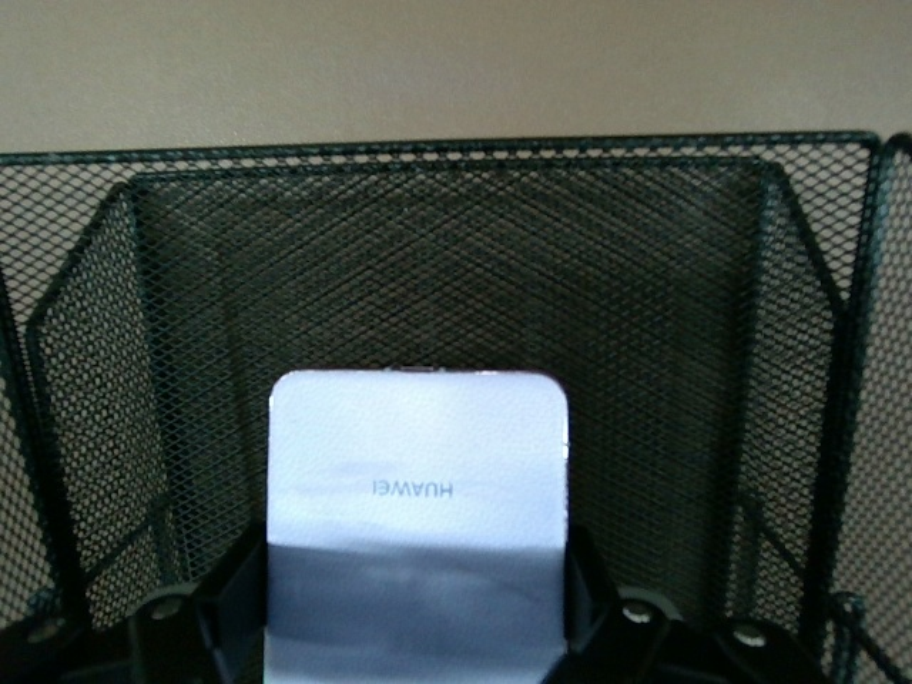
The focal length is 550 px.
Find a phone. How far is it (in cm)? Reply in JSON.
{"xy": [416, 498], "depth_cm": 13.6}
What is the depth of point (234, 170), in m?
0.208
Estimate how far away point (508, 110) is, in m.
0.203
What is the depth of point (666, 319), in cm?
21.5
